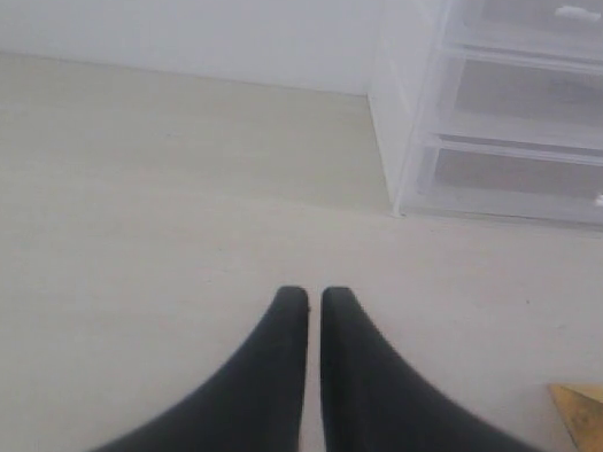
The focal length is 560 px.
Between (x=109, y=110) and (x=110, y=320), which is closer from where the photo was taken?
(x=110, y=320)

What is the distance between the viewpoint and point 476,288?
41.4 centimetres

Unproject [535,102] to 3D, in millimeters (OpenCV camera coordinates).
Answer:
(182, -96, 432)

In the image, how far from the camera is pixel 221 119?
58.8cm

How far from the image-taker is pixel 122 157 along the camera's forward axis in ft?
1.670

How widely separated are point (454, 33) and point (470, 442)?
0.381m

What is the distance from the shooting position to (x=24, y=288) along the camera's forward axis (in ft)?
1.217

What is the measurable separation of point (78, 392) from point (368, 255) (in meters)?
0.217

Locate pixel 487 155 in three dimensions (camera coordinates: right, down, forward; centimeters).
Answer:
(15.3, -5.8, 45.7)

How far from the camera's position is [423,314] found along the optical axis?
0.386m

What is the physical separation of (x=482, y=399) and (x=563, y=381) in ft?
0.191

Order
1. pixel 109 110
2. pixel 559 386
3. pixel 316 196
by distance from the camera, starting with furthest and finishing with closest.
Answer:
pixel 109 110, pixel 316 196, pixel 559 386

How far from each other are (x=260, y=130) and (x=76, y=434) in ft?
1.164

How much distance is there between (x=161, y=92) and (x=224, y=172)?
0.590 feet

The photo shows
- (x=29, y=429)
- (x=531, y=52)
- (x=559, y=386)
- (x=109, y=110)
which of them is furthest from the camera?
(x=109, y=110)

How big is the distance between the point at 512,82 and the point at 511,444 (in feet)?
1.337

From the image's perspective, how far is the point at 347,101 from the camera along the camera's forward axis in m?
0.659

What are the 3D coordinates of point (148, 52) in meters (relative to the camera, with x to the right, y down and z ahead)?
(-0.176, -0.201, 0.652)

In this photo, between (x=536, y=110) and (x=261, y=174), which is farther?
(x=261, y=174)

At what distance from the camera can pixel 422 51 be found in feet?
1.402

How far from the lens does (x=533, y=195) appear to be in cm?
48.2

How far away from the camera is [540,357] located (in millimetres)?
366

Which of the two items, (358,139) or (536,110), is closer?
(536,110)
